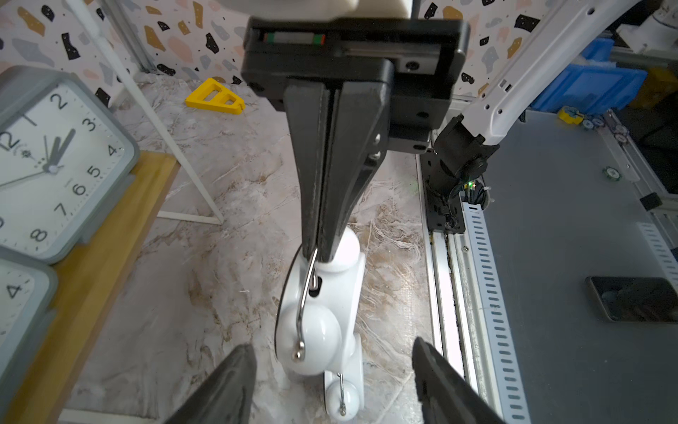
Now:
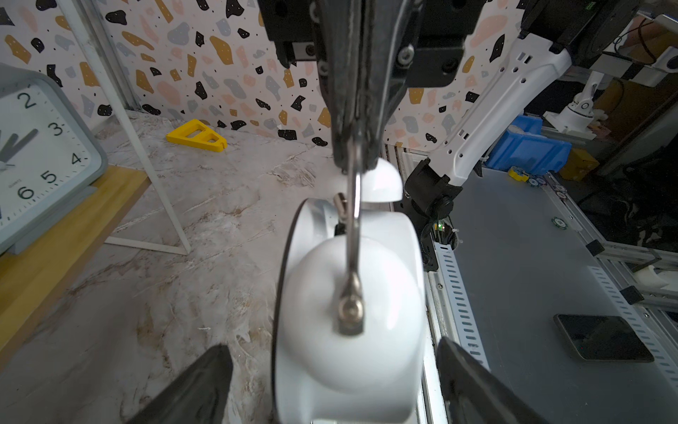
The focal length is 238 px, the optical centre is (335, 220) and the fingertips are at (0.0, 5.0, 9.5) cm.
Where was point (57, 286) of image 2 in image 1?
[123, 270]
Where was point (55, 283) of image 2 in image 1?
[120, 268]
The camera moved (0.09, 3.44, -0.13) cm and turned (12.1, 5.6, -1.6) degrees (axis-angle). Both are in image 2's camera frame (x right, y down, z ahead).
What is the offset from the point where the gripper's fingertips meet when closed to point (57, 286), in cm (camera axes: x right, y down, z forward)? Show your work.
Same point in image 1: (123, 270)
Lens distortion: small
Without the rotation = (123, 270) rotated by (-12.1, -5.6, 1.6) degrees = (56, 327)
Shift in y = 327 - 286 = 41 px
Pixels from centre = 327 - 220 = 107 px
Depth = (focal length * move down - pixels from centre * move ahead) / shift = (238 * 3.44 - 107 * (-0.13)) / 41 = (818.72 - (-13.91)) / 41 = 832.63 / 41 = 20.3 cm
Right of the camera ~ -23.8 cm
Down from the camera ~ 5.2 cm
Offset = (right, down, depth) - fingertips = (-23.8, 5.2, 20.3) - (0.0, 5.0, 9.5) = (-23.8, 0.2, 10.8) cm
Between the fingers? no
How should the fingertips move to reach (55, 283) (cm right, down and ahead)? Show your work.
Same point in image 1: (120, 268)
Lens distortion: small
Without the rotation = (120, 268) rotated by (-12.1, -5.6, 1.6) degrees = (53, 324)
Shift in y = 324 - 283 = 41 px
Pixels from centre = 324 - 220 = 104 px
Depth = (focal length * move down - pixels from centre * move ahead) / shift = (238 * 3.44 - 104 * (-0.13)) / 41 = (818.72 - (-13.52)) / 41 = 832.24 / 41 = 20.3 cm
Right of the camera ~ -24.0 cm
Down from the camera ~ 5.0 cm
Offset = (right, down, depth) - fingertips = (-24.0, 5.0, 20.3) - (0.0, 5.0, 9.5) = (-24.0, 0.0, 10.8) cm
Between the fingers? no
